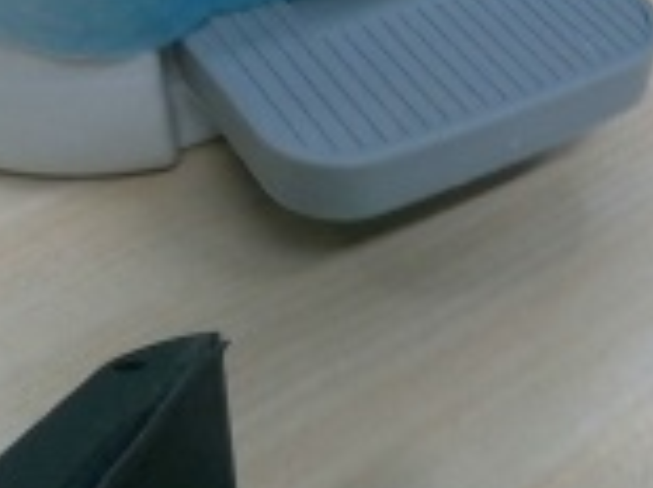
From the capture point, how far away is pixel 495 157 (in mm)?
132

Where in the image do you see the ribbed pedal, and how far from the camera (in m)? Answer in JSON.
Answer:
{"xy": [427, 73], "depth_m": 0.134}

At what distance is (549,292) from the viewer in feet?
0.476

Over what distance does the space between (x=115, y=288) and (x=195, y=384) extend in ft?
0.215

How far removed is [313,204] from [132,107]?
0.116ft

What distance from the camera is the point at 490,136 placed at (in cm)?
12.8

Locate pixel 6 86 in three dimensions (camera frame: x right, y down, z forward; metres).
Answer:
(-0.044, -0.022, 0.142)

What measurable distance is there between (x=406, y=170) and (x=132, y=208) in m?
0.052

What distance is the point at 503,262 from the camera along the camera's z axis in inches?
5.87

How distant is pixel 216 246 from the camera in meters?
0.152

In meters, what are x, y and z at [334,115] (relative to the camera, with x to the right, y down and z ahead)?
(0.002, -0.017, 0.129)

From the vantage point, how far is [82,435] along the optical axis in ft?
0.245

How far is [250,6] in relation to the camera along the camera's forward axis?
142 millimetres

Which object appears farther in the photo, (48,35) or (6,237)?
(6,237)

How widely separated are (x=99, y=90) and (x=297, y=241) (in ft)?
0.119

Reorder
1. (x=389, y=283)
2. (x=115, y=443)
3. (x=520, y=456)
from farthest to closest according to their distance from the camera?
(x=389, y=283) > (x=520, y=456) > (x=115, y=443)

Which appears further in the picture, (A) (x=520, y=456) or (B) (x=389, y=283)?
(B) (x=389, y=283)

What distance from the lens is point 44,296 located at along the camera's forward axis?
146 millimetres
